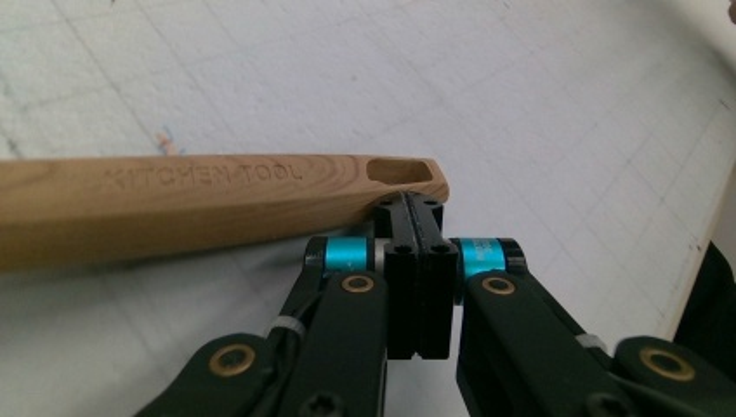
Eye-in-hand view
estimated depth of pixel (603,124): 8 in
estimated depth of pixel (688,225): 7 in
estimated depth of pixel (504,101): 7 in
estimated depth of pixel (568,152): 7 in
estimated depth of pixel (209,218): 3 in
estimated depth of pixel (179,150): 4 in
